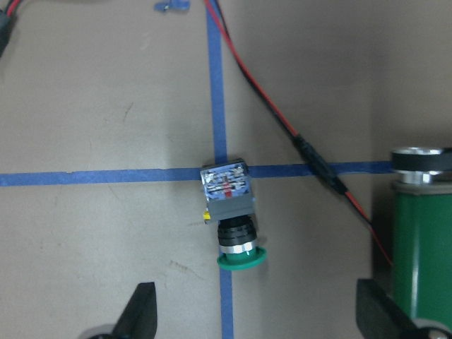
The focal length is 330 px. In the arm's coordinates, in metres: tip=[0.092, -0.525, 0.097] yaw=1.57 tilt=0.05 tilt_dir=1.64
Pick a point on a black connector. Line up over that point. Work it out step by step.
Black connector: pixel (320, 167)
Where the gripper would land: (240, 238)
Offset right in the picture ≈ 0.065 m
Offset up in the picture ≈ 0.047 m
Picture right, in the arm's axes = (cos(yaw), sin(yaw)) = (cos(1.57), sin(1.57)) = (0.001, 1.000)
Picture up, in the arm's axes = (-sin(yaw), cos(yaw)) = (-1.000, 0.001)
Move = offset right × picture right + offset up × picture up = 0.065 × (0.001, 1.000) + 0.047 × (-1.000, 0.001) = (-0.047, 0.065) m
Target = tip + move = (0.092, -0.525) + (-0.047, 0.065) = (0.045, -0.460) m
Distance to move = √((-0.047)² + 0.065²) = 0.080 m
Lined up before moving (within 0.02 m)? 0.080 ≥ 0.02, so no
